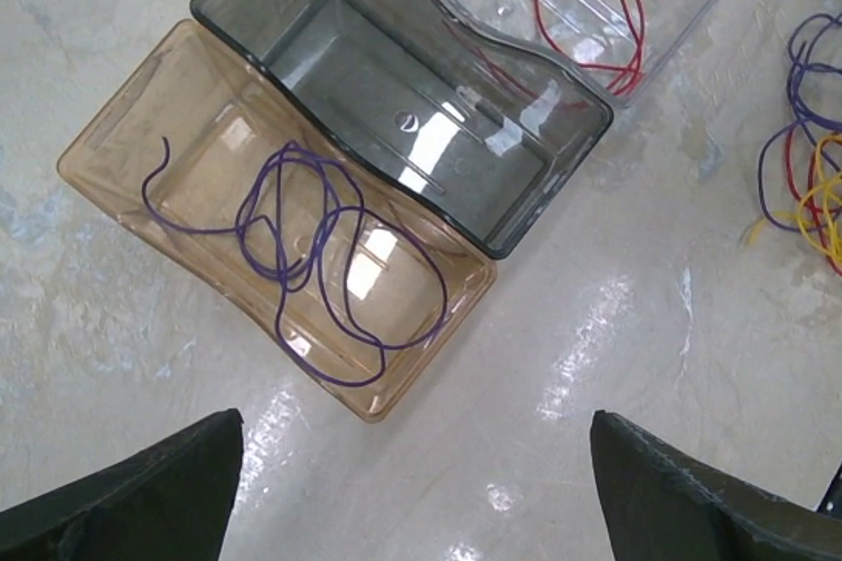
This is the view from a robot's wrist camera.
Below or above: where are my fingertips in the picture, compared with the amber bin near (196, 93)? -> below
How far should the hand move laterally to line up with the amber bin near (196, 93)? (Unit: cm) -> left by 11 cm
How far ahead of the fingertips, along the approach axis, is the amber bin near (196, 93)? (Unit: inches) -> around 7 in
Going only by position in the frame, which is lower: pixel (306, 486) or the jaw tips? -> pixel (306, 486)
